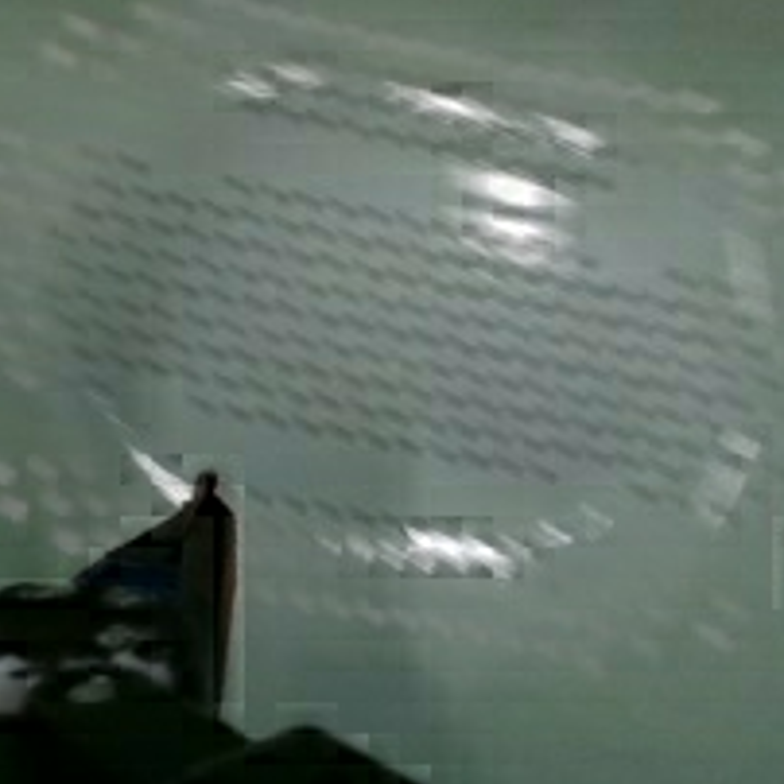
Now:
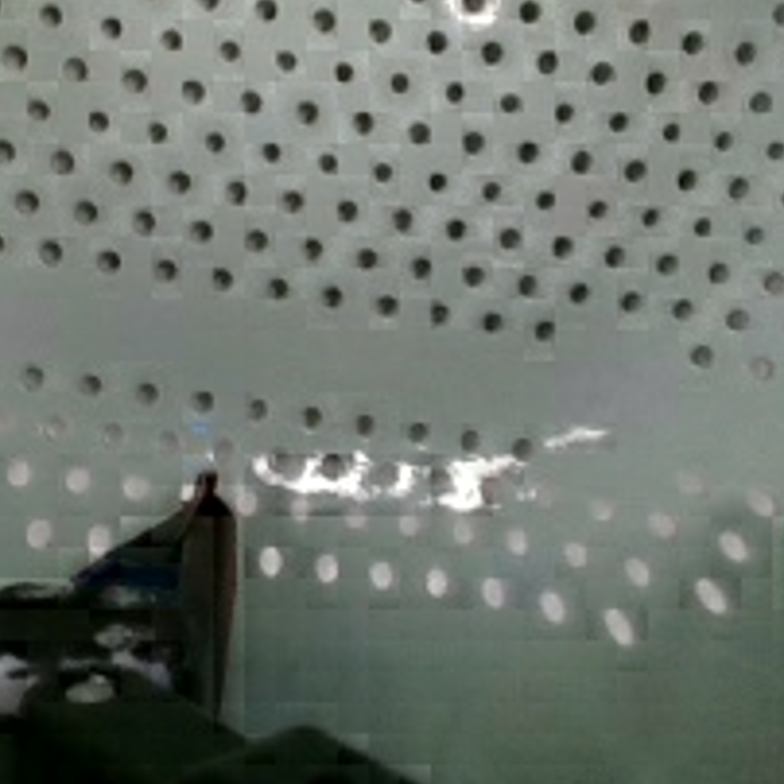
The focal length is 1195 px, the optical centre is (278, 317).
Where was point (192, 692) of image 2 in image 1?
on the gripper
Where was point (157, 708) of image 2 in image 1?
on the gripper
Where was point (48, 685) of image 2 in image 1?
on the gripper
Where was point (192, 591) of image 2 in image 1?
on the gripper
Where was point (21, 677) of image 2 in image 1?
on the gripper
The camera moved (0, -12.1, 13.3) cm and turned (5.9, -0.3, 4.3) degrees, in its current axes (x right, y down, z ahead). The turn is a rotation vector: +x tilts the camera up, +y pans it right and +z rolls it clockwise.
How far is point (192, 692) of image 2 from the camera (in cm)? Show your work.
Match in image 1: it moves with the camera, so can't triangulate
Depth ≈ 11.4 cm
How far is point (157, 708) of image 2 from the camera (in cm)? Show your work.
Match in image 1: it moves with the camera, so can't triangulate
Depth ≈ 10.0 cm
